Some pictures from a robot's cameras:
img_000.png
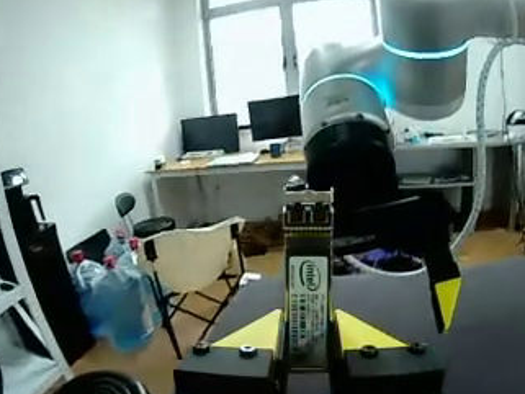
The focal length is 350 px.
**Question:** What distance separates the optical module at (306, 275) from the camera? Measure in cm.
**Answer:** ~11.8 cm

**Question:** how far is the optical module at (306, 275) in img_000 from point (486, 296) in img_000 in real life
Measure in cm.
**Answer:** ~54.8 cm

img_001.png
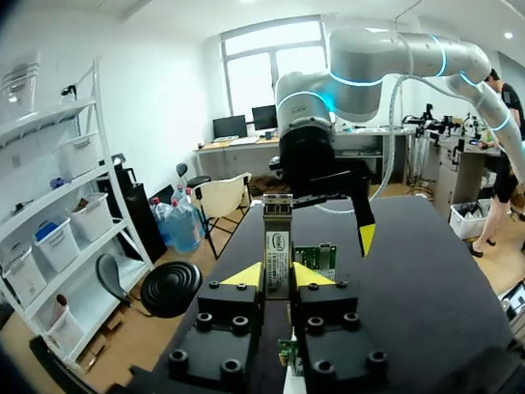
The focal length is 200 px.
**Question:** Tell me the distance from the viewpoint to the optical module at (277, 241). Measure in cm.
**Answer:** ~11.0 cm

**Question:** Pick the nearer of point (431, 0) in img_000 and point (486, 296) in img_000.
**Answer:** Point (431, 0) in img_000

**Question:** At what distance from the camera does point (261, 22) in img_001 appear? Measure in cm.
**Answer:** ~228.0 cm

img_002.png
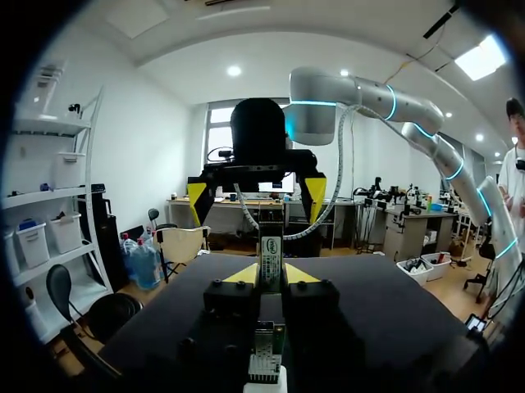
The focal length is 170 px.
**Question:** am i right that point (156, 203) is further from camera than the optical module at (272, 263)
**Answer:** Yes

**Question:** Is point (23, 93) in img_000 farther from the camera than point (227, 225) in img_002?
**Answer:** No

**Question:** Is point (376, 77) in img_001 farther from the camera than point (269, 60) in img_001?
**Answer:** No

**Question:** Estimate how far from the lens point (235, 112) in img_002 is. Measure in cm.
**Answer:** ~18.7 cm

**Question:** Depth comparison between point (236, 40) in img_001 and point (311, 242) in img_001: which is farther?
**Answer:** Point (236, 40) in img_001

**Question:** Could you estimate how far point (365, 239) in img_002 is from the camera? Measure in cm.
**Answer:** ~227.5 cm

